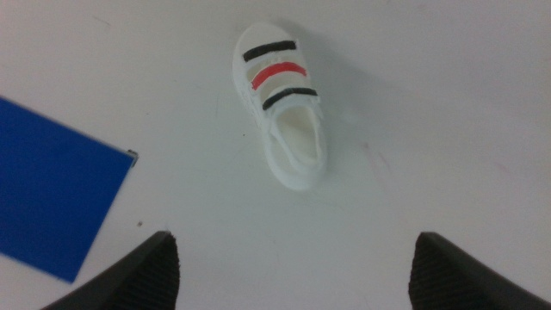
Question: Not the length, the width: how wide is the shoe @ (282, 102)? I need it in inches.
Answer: 2.0 in.

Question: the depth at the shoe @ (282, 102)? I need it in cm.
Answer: 28.0 cm.

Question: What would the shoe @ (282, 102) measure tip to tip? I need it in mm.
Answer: 141 mm.

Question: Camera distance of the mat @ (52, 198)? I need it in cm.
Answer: 29.6 cm.

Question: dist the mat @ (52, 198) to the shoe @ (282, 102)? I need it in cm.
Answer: 18.9 cm.

